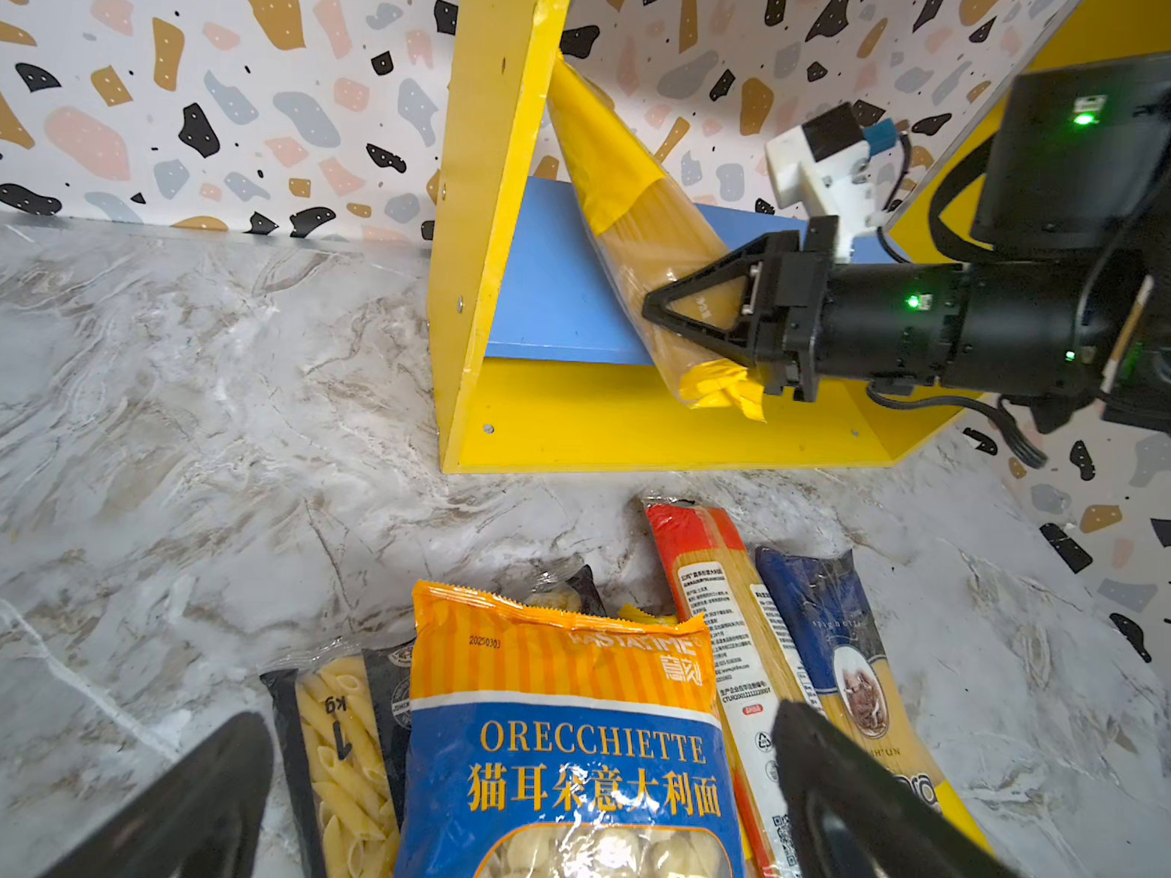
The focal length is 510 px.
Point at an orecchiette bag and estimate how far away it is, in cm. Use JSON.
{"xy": [562, 758], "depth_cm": 22.8}
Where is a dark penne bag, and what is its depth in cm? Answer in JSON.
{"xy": [343, 728], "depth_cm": 27.2}
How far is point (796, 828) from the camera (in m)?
0.086
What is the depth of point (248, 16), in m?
0.417
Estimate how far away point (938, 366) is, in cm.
24.7
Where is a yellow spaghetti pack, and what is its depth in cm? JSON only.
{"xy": [625, 204], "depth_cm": 33.8}
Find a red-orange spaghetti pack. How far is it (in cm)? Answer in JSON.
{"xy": [719, 587], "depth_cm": 37.8}
